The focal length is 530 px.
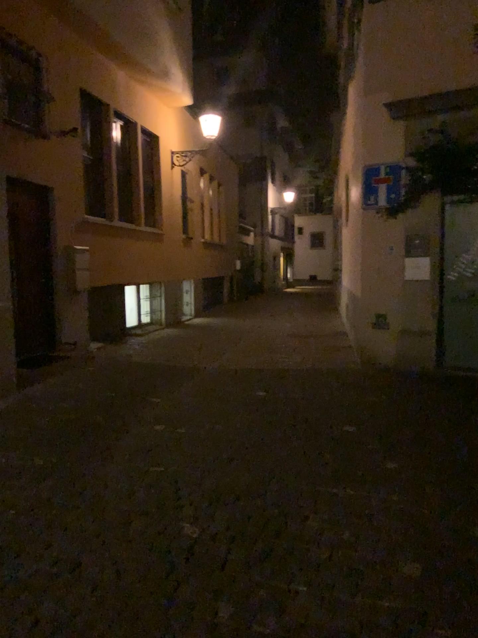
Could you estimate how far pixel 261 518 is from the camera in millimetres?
3080

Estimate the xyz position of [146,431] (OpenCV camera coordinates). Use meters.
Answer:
(-0.79, 1.04, 4.60)

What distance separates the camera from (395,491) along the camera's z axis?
337 centimetres

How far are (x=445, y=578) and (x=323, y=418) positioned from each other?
2.31 meters

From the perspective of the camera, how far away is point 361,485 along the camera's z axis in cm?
345

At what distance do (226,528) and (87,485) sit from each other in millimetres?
1085

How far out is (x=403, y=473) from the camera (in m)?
3.61

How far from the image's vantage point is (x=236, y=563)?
8.74ft

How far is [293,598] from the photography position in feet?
7.87

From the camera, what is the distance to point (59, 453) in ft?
13.3

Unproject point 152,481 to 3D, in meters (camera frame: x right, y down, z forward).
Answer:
(-0.58, 1.15, 3.59)

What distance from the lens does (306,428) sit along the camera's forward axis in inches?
179

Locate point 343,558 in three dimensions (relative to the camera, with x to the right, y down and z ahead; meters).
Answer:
(0.54, 1.25, 2.68)

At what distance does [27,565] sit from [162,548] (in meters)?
0.67

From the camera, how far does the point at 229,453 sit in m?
4.05
